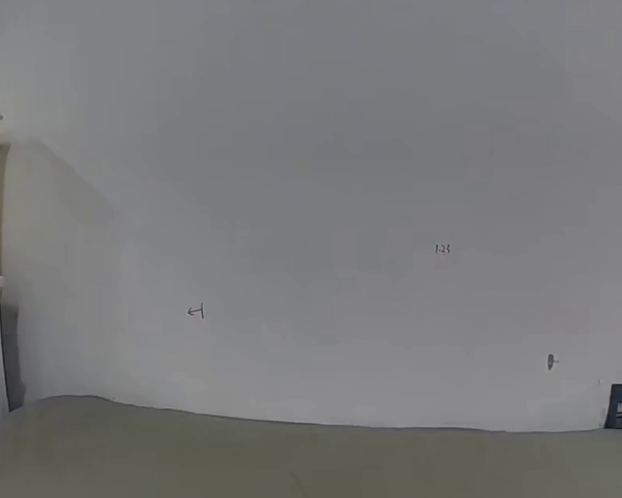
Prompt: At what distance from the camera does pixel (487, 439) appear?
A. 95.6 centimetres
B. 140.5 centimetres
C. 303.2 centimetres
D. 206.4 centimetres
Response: A.

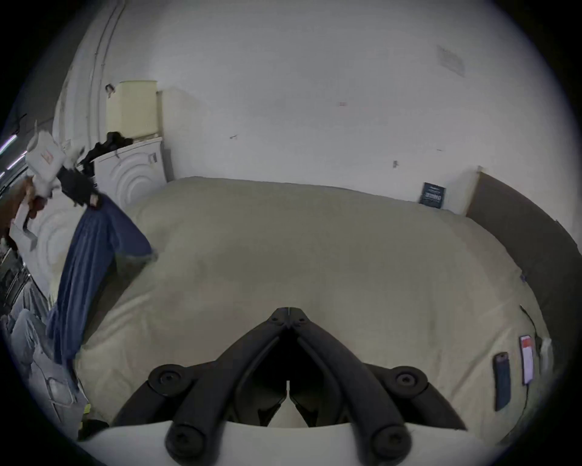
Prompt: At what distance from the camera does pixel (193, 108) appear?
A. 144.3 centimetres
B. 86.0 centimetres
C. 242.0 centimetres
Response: B.

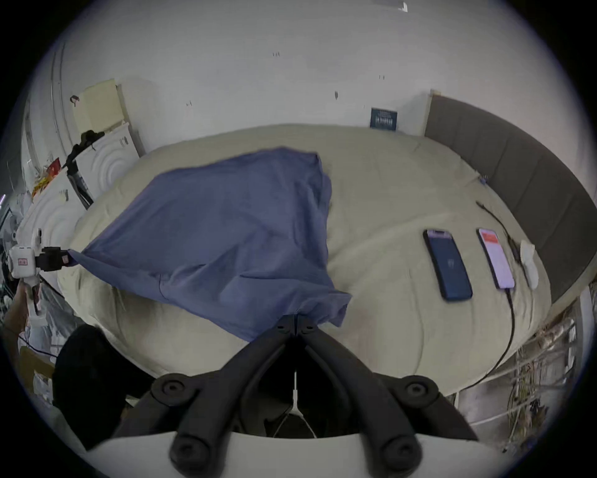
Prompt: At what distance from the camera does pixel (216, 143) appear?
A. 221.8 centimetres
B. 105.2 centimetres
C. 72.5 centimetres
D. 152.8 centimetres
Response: C.

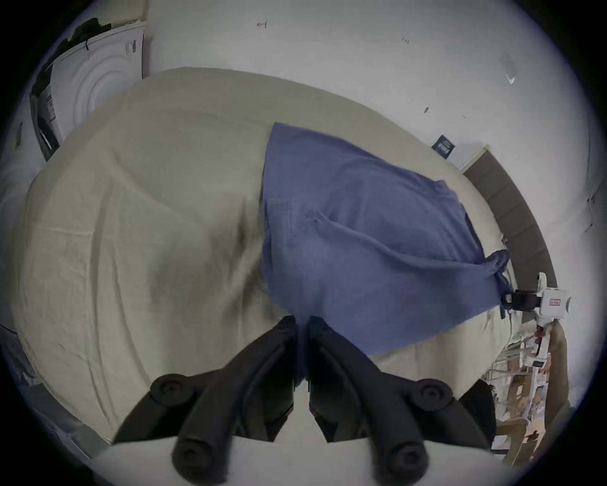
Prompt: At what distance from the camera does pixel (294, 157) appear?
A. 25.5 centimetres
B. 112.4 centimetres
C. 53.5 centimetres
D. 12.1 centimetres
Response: A.

